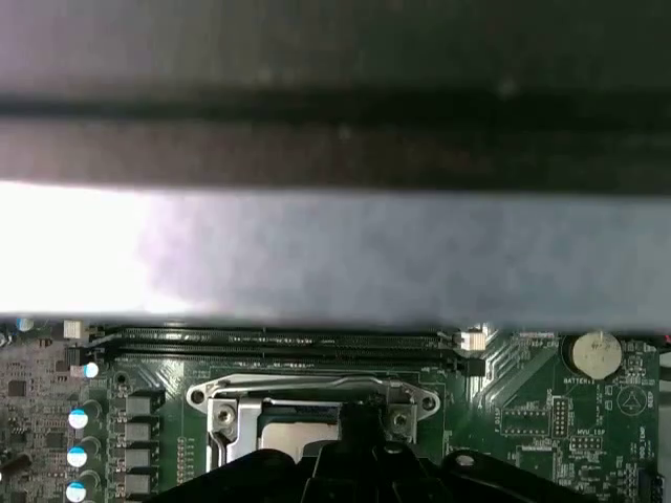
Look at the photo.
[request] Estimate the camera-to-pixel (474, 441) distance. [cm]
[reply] 17.1 centimetres
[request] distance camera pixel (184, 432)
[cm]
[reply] 17.0 centimetres
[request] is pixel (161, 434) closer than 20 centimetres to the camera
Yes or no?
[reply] Yes
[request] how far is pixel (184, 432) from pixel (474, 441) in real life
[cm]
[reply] 12.0 centimetres
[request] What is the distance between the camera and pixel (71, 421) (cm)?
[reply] 16.2 centimetres
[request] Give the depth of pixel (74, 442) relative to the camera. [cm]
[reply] 17.0 centimetres
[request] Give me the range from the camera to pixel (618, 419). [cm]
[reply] 17.1 centimetres
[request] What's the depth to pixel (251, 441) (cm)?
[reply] 16.3 centimetres
